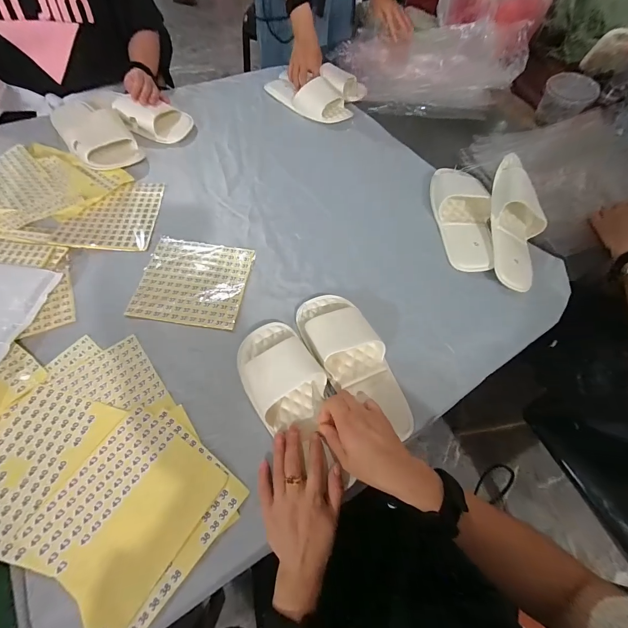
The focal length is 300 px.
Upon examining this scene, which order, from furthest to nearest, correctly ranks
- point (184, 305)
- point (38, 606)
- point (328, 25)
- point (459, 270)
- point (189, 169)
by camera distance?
1. point (328, 25)
2. point (189, 169)
3. point (459, 270)
4. point (184, 305)
5. point (38, 606)

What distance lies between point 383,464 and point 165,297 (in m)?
0.394

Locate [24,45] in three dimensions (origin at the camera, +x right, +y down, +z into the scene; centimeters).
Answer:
(-63.8, -59.3, 65.5)

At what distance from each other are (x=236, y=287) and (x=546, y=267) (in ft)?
1.806

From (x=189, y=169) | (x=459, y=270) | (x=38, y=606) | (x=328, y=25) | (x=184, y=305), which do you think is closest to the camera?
(x=38, y=606)

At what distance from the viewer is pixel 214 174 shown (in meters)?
0.622

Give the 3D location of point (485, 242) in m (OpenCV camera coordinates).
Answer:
(0.314, -0.130, 0.546)

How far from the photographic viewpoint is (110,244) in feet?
1.712

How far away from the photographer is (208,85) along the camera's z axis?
803 millimetres

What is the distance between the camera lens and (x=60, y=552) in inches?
12.81

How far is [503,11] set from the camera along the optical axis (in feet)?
3.150

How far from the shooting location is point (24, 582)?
31.3 cm

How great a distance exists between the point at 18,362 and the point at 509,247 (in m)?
0.804

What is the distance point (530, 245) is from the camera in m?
0.578

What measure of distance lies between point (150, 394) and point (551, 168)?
0.979 meters

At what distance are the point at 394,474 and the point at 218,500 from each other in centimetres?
20.8

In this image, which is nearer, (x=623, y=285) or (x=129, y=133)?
(x=623, y=285)

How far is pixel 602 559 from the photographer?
2.930 feet

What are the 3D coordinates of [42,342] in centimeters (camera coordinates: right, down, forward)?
(-39.5, 4.2, 43.3)

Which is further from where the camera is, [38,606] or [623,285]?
[623,285]

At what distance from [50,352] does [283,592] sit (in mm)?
434

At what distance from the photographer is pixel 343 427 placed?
33.7 cm
